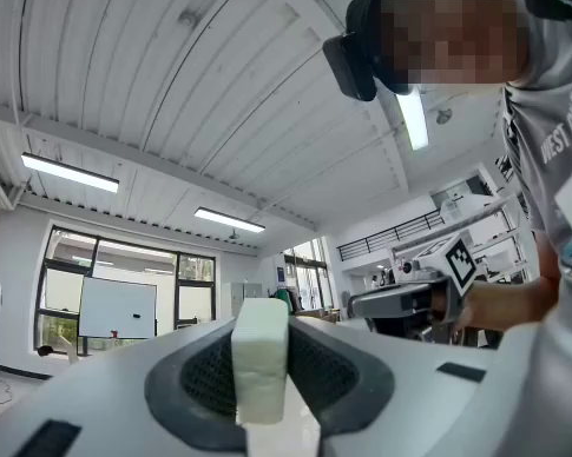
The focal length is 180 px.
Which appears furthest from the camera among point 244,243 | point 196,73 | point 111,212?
point 244,243

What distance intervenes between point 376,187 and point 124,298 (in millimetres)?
4590

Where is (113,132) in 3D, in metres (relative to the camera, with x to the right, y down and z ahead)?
(-1.699, -1.007, 1.168)

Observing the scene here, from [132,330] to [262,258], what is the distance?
11.430 ft

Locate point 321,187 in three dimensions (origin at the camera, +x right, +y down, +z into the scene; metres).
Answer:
(0.561, -0.638, 2.765)

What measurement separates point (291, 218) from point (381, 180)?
169.2 cm

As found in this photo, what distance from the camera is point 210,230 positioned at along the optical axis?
3.532m

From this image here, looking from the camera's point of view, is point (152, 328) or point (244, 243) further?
point (244, 243)

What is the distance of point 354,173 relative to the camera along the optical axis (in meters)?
2.553

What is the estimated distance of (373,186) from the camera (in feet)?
9.653

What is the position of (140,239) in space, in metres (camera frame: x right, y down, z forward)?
(-2.795, 0.213, 2.758)

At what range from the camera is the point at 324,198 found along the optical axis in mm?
3068

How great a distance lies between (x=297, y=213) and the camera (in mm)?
3432

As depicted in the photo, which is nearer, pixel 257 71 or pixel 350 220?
pixel 257 71

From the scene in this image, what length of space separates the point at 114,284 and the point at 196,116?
8.928ft

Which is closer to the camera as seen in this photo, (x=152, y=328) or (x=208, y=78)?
(x=208, y=78)

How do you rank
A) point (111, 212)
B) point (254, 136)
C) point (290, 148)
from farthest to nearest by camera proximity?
1. point (111, 212)
2. point (290, 148)
3. point (254, 136)

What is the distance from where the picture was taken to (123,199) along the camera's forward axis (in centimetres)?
207.2

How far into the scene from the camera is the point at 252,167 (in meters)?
2.136

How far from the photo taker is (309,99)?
1.447m

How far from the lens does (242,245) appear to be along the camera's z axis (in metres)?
4.652

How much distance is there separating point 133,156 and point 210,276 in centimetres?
328.3

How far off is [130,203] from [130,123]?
1579mm
